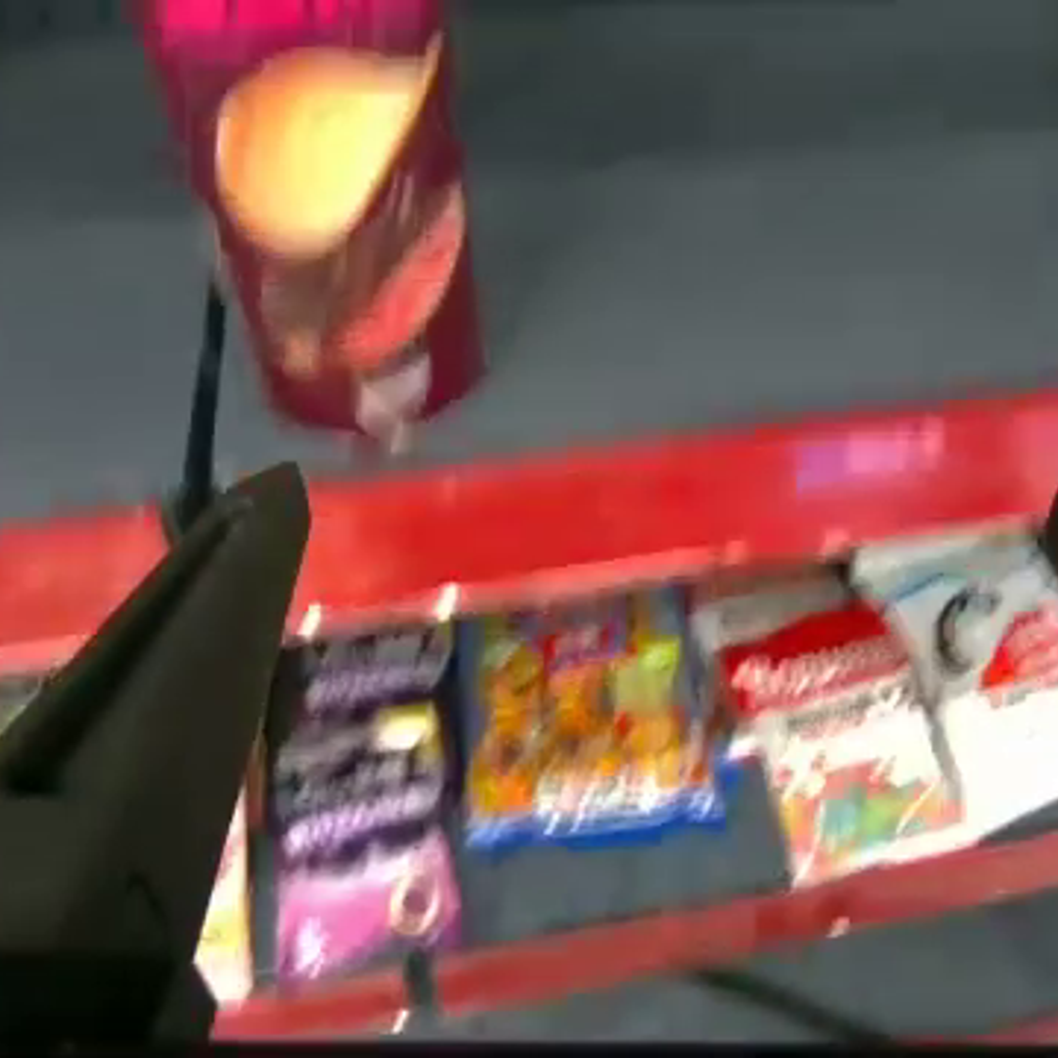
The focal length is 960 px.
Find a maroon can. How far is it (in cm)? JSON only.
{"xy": [304, 77], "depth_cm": 19.0}
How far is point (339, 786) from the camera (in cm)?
61.7
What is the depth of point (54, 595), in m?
0.259
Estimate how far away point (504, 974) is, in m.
0.579
